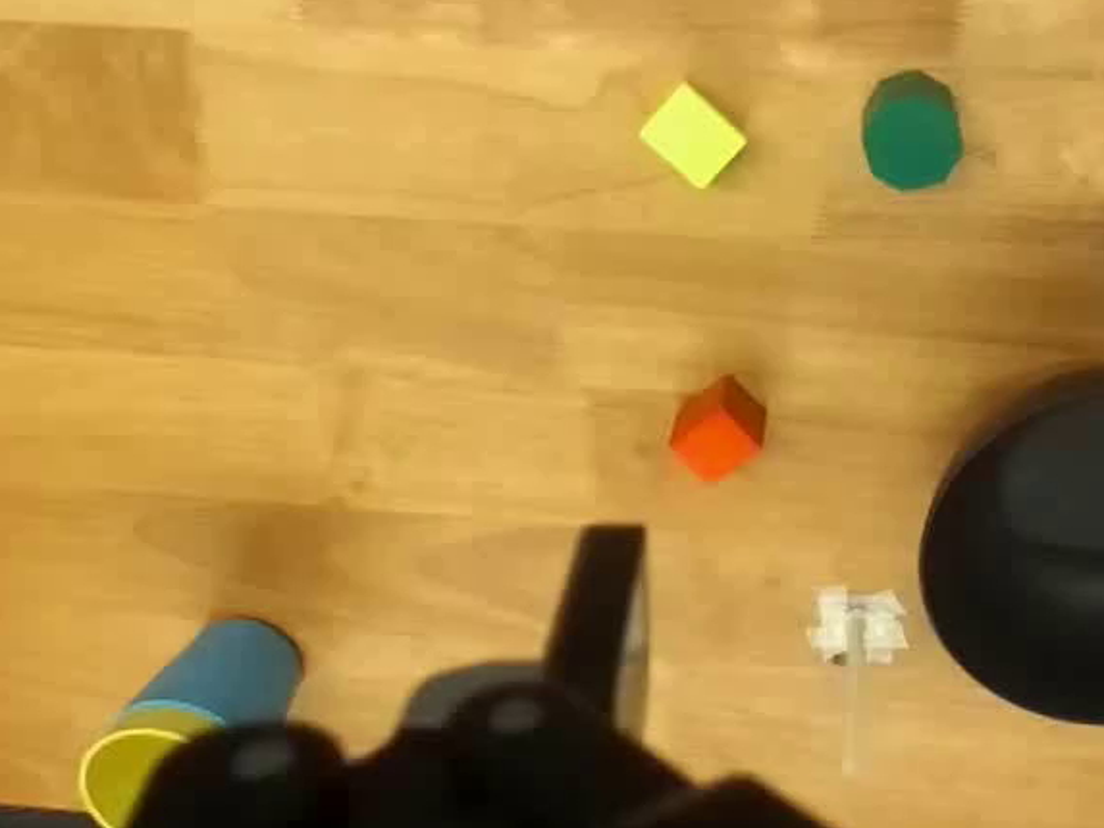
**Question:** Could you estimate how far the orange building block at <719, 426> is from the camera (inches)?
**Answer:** about 24.3 inches

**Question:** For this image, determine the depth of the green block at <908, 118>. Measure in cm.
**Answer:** about 54.0 centimetres

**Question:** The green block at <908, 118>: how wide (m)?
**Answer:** about 0.036 metres

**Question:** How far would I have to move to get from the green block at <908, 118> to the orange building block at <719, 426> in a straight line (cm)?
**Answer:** about 16.0 centimetres

